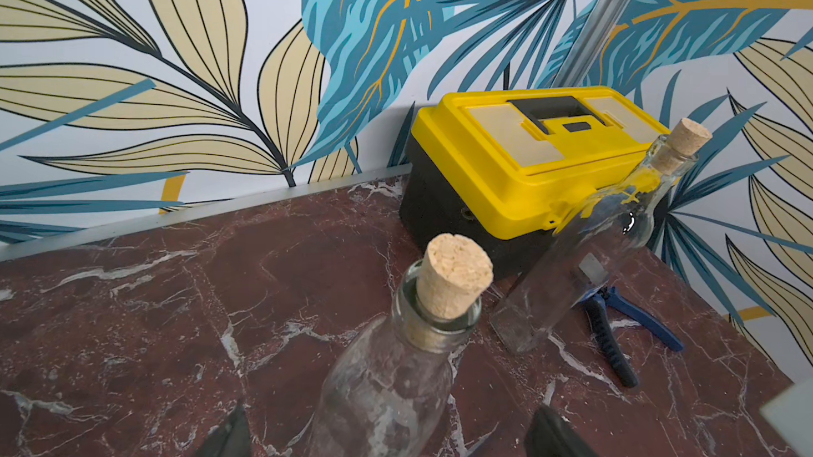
I can touch the cork stopper at [455, 272] with my fingertips by moving 2.1 centimetres right, 1.9 centimetres up and 3.5 centimetres forward.
Counting only the direction the gripper points, the bottle at [378, 399] is ahead of the jaw tips by 4.7 centimetres.
The lateral offset of the yellow toolbox at [533, 162] from the gripper fingertips is 14.2 centimetres right.
The gripper's remaining advance to be level with the yellow toolbox at [533, 162] is 28.8 centimetres.
Lining my fingers up with the bottle at [378, 399] takes a sideways move of 0.5 centimetres left.
